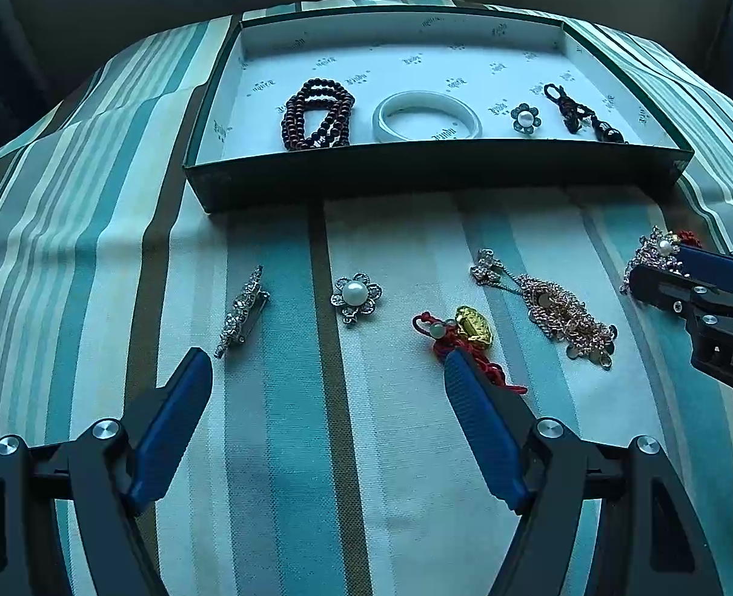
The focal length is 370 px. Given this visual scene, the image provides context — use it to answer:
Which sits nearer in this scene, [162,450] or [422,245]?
[162,450]

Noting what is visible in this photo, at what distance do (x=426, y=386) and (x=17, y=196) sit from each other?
347 mm

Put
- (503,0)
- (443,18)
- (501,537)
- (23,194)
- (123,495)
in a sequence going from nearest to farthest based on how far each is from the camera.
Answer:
1. (123,495)
2. (501,537)
3. (23,194)
4. (443,18)
5. (503,0)

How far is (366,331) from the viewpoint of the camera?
15.9cm

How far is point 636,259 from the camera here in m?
0.17

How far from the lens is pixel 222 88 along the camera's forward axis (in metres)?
0.22

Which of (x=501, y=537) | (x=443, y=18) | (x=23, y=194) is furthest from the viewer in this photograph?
(x=443, y=18)

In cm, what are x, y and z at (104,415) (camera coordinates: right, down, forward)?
(-11.8, 5.8, 13.5)

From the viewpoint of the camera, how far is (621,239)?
18.3cm

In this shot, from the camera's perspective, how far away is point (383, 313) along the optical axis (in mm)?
162

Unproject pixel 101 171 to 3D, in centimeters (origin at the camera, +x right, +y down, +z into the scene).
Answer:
(-19.5, -9.0, 21.2)

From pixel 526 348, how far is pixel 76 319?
22.7cm

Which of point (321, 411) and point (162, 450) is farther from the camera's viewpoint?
point (321, 411)

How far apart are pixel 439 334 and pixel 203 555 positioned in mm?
130

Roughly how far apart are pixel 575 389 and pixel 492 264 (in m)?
0.07

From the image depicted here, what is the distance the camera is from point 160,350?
0.499 feet

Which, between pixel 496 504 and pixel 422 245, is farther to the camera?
pixel 422 245

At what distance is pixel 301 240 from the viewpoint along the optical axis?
0.18 m

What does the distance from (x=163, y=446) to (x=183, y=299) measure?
0.10 metres

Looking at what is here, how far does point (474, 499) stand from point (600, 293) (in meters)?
0.12

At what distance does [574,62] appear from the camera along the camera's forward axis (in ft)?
0.93

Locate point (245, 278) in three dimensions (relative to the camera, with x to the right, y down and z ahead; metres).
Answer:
(-0.057, -0.009, 0.171)

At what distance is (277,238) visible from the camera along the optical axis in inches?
7.12
